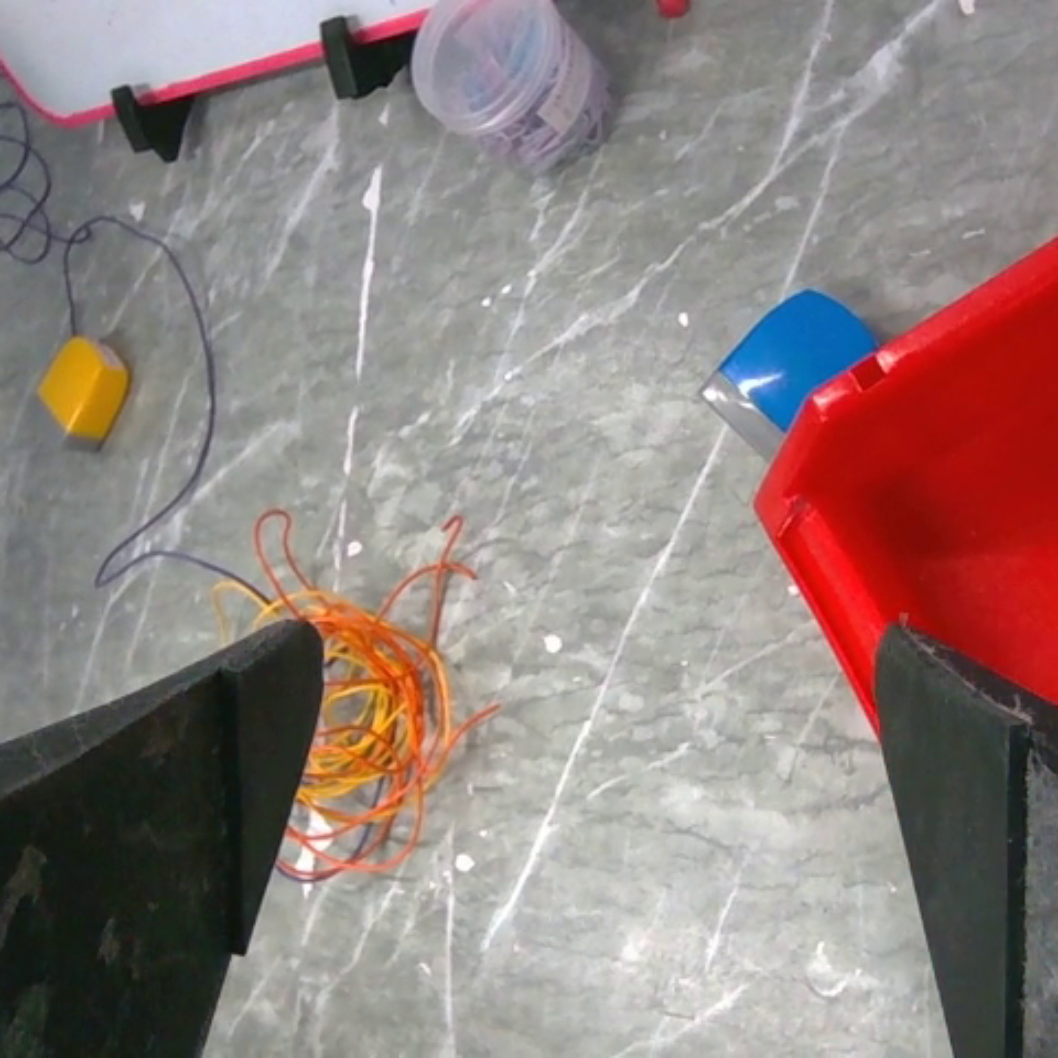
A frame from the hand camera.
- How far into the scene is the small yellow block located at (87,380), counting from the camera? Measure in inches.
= 19.5
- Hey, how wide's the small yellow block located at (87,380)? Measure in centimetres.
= 4.6
